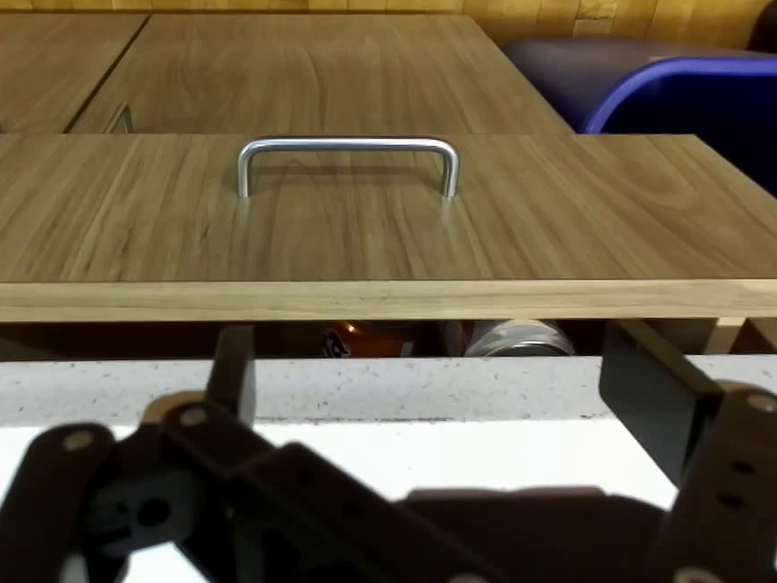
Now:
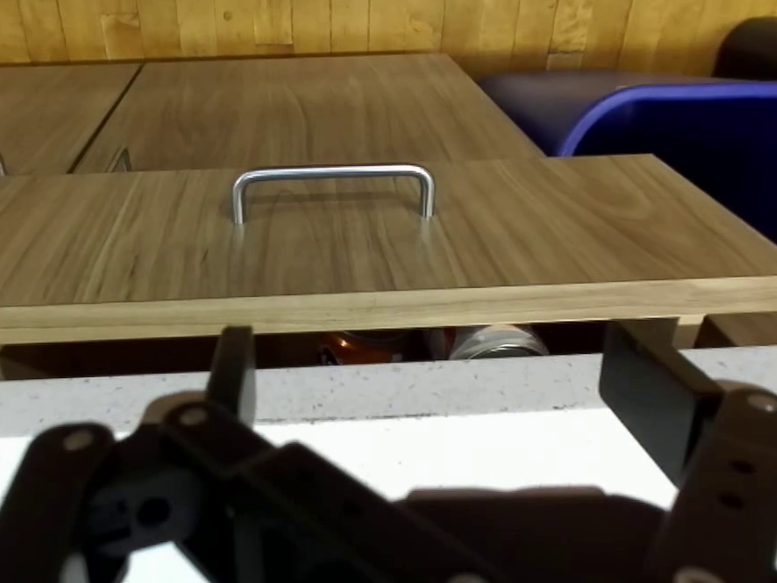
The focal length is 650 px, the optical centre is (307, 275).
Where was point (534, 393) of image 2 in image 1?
[559, 399]
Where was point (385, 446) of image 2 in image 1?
[391, 448]
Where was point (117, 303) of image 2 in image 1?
[107, 283]
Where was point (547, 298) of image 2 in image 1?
[579, 294]
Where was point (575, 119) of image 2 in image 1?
[606, 92]
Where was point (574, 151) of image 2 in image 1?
[602, 127]
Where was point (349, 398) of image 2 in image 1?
[357, 396]
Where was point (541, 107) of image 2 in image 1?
[569, 77]
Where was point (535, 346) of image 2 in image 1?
[560, 344]
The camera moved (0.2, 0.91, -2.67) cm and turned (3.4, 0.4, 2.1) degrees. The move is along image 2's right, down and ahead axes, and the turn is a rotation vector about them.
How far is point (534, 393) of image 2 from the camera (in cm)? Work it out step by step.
Same point in image 1: (559, 399)
Lens distortion: small
With the camera's turn undone = (559, 399) rotated by (-3.4, -0.4, -2.1) degrees = (562, 430)
Parallax in y = 430 - 393 = 37 px
Pixels from centre = 430 - 275 = 155 px
Depth = (focal length · move down - pixels from centre · move ahead) / parallax = (650 · 0.91 - 155 · (-2.67)) / 37 = (591.5 - (-413.85)) / 37 = 1005.35 / 37 = 27.2 cm
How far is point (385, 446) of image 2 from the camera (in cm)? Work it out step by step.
Same point in image 1: (391, 448)
Lens distortion: small
With the camera's turn undone = (391, 448) rotated by (-3.4, -0.4, -2.1) degrees = (395, 487)
Parallax in y = 487 - 446 = 41 px
Pixels from centre = 487 - 275 = 212 px
Depth = (focal length · move down - pixels from centre · move ahead) / parallax = (650 · 0.91 - 212 · (-2.67)) / 41 = (591.5 - (-566.04)) / 41 = 1157.54 / 41 = 28.2 cm
